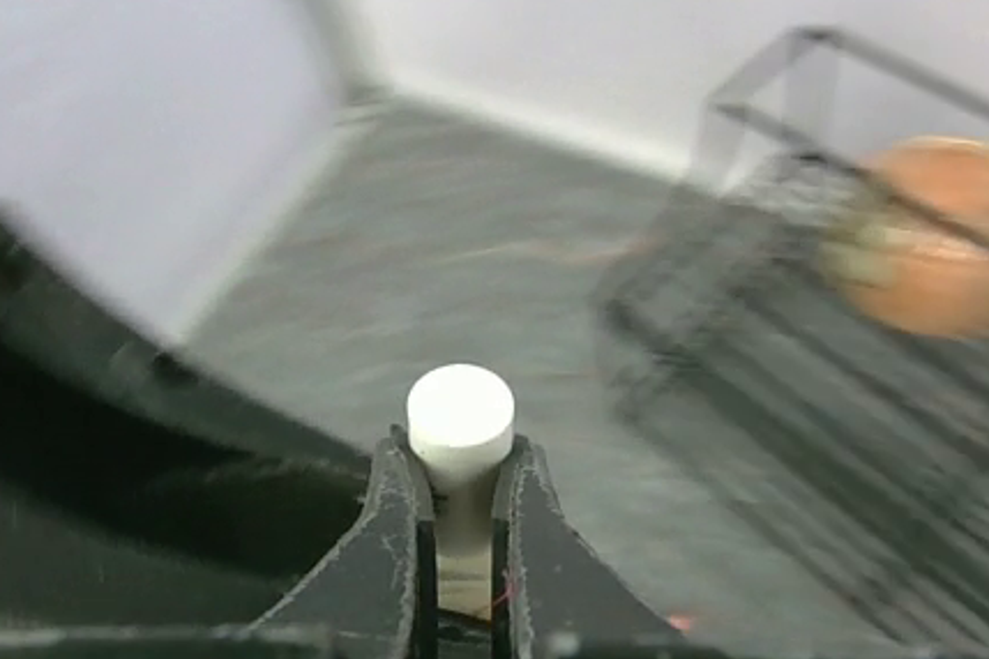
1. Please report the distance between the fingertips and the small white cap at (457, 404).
20 millimeters
